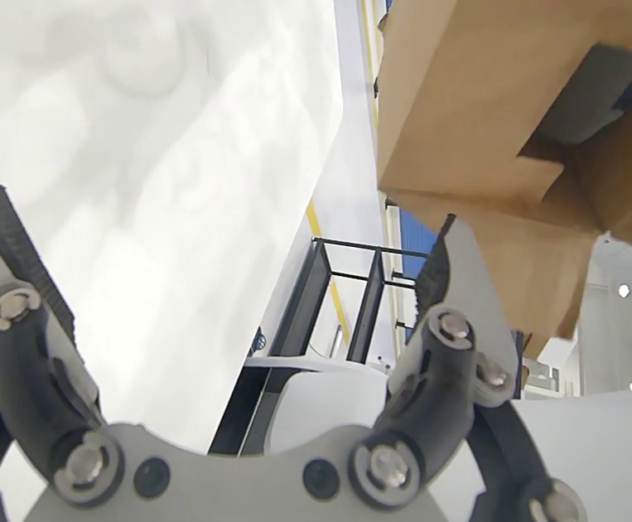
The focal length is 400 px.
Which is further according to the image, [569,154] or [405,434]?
[569,154]

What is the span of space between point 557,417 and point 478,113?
46.4 centimetres

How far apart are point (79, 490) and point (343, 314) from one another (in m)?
3.208

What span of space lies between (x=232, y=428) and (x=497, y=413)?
2.232ft

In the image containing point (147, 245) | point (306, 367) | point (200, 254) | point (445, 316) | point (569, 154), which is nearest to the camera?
point (445, 316)

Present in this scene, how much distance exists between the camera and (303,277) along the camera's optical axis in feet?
7.603

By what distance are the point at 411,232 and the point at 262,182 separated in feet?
12.339

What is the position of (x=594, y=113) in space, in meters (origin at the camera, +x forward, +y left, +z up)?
(0.148, -0.098, 0.052)

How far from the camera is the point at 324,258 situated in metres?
2.481

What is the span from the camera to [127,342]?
0.260 m

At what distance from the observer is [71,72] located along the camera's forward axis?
0.173 m

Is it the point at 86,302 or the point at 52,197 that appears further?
the point at 86,302

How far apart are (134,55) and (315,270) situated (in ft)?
7.147

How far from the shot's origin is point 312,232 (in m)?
2.374

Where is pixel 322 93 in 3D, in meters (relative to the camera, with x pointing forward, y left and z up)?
(0.566, -0.013, 0.245)

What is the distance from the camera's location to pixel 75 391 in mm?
73

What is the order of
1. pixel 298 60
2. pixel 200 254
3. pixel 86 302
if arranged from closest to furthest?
pixel 86 302 → pixel 200 254 → pixel 298 60

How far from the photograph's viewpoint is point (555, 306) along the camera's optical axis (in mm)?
159

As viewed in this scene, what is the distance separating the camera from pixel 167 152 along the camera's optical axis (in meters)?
0.262

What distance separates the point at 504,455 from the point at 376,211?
12.512ft

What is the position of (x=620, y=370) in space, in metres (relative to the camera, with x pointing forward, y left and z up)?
(4.363, -2.901, -1.033)

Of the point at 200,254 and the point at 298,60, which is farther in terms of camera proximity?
the point at 298,60

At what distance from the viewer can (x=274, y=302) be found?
6.741 ft
